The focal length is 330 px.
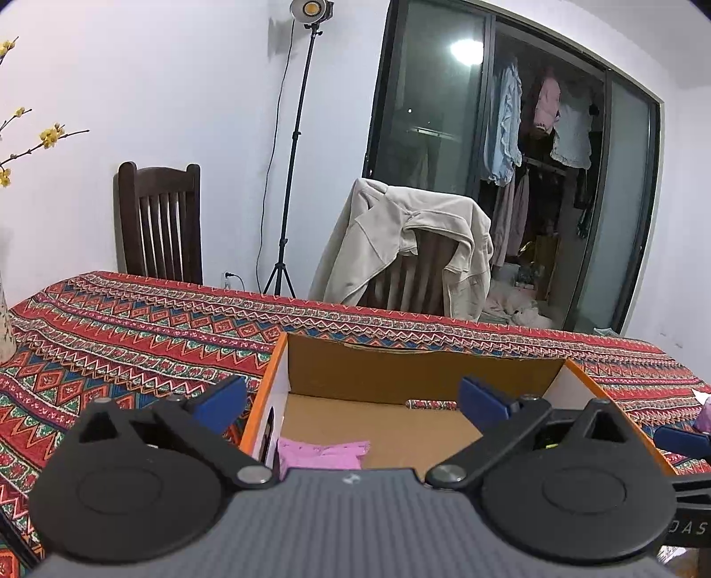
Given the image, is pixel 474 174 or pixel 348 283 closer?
pixel 348 283

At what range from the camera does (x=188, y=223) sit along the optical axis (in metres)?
0.939

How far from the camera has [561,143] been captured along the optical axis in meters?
2.253

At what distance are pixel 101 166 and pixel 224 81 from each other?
690 mm

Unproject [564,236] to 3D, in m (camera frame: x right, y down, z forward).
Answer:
(2.425, -0.681, 3.200)

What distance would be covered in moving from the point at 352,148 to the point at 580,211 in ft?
9.246

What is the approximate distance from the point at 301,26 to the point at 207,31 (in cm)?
82.1

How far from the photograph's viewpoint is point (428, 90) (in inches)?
65.35

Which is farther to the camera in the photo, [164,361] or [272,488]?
[164,361]

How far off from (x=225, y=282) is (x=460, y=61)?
6.027 feet

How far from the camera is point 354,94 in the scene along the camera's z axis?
153.7 centimetres

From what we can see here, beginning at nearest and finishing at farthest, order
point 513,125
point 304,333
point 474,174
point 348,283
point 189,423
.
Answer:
point 189,423, point 304,333, point 348,283, point 474,174, point 513,125

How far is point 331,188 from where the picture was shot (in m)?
1.681

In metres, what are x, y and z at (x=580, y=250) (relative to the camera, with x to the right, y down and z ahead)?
(2.237, -0.441, 2.683)

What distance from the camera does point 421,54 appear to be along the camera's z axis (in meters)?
1.563

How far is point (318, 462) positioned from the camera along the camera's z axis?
8.82 inches

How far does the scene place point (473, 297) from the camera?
3.640ft

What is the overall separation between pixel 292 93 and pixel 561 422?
1.751 metres

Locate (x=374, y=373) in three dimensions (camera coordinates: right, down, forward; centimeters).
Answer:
(2.1, 7.6, 31.9)

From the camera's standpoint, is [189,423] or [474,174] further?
[474,174]

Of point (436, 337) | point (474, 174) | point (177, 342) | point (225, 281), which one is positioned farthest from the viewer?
point (474, 174)

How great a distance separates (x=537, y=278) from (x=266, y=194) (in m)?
3.243

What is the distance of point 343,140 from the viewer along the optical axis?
1615 millimetres
